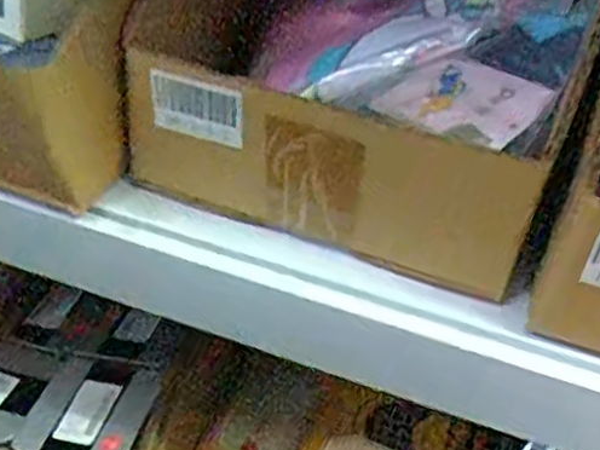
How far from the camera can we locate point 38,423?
0.55 m

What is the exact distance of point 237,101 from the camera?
357 mm

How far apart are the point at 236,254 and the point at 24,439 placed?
0.26 metres

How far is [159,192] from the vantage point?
1.364ft

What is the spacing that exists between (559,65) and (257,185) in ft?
0.49

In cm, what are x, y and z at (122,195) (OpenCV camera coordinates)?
(-9.3, -1.5, 41.2)

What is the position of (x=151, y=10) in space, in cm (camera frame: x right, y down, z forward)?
(-6.7, -9.7, 35.8)

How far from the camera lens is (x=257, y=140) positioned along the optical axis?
0.37 m

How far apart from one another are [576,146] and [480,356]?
10.4cm

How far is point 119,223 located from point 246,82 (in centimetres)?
10.6

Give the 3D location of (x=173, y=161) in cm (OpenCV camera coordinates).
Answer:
(-6.4, -3.2, 39.8)

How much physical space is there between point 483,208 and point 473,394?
0.09 meters

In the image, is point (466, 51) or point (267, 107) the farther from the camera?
point (466, 51)

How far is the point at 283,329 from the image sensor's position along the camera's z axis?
39.0cm

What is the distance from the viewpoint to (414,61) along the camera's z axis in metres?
0.40

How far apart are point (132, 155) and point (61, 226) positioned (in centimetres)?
5.2

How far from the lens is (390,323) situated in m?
0.37

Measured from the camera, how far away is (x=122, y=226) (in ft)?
1.31

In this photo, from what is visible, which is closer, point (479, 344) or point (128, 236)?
point (479, 344)

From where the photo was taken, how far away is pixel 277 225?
1.298 ft
